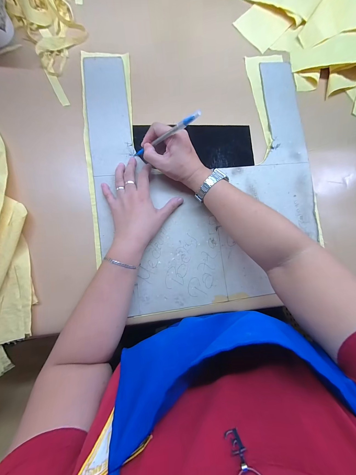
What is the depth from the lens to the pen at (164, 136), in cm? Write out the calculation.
Opposite edges: (136, 157), (200, 112)
True span across the line of sight ≈ 12.9 cm
Span in the image = √((200 - 136)² + (157 - 112)²) = 78 px
Focal length ≈ 190 px
Distance = focal length × true span / span in the image = 190 × 12.9 / 78 = 31.4 cm
